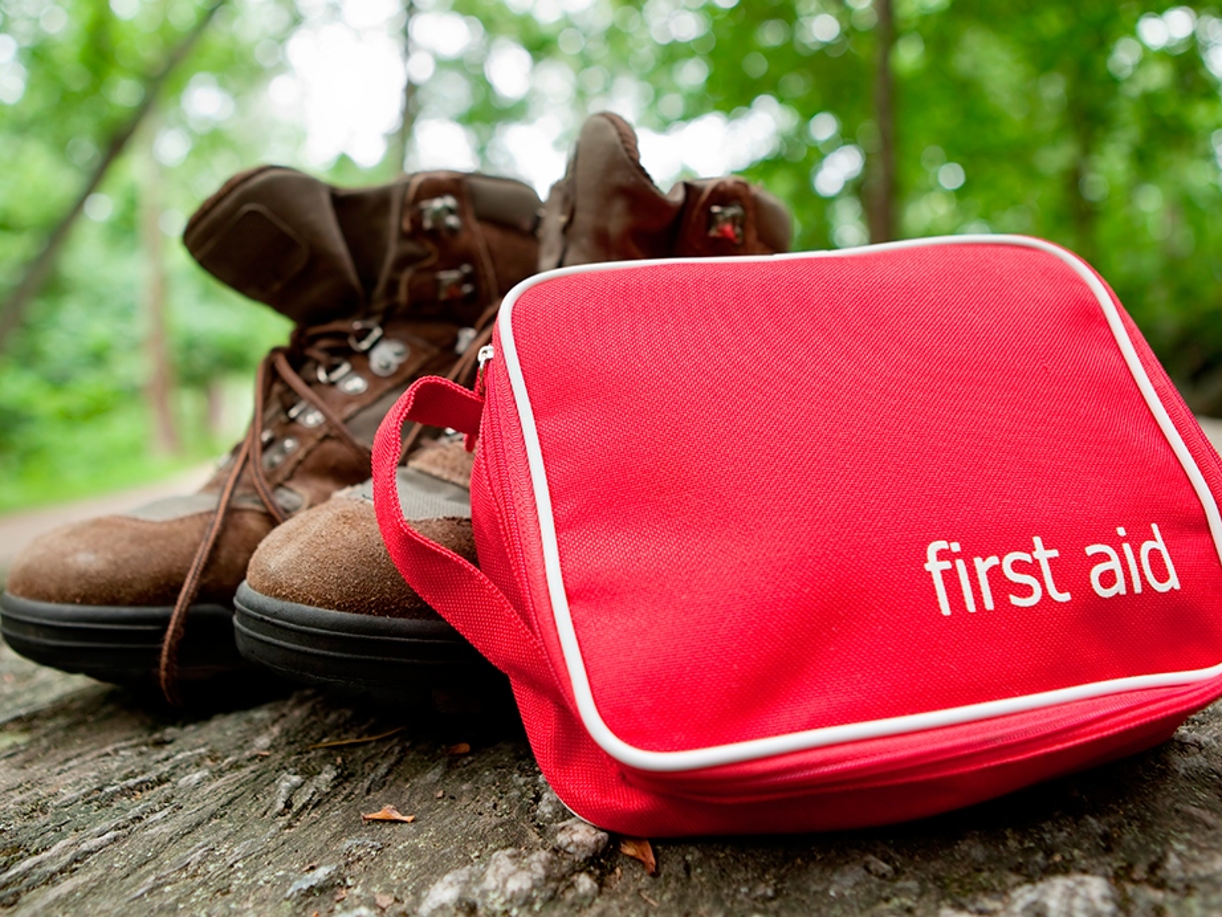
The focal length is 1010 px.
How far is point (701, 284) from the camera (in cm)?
33.3
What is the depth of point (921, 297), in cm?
33.0
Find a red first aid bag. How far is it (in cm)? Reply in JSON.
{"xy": [833, 536], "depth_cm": 28.4}
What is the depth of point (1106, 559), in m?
0.29
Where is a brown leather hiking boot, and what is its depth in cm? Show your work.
Pixel: (339, 539)
Edge pixels: (297, 677), (684, 182)
Size in pixels = sqrt((684 - 297)**2 + (677 - 182)**2) = 628 px
Physical size ~ 22.6 cm
Depth = focal length * physical size / size in pixels = 1010 * 22.6 / 628 = 36.3 cm
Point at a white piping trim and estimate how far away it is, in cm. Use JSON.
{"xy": [871, 725], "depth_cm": 26.3}
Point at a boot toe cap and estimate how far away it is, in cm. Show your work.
Pixel: (135, 561)
Edge pixels: (8, 577), (263, 536)
Size in pixels = sqrt((263 - 8)**2 + (577 - 536)**2) = 258 px
Physical size ~ 10.7 cm
Depth = focal length * physical size / size in pixels = 1010 * 10.7 / 258 = 41.9 cm
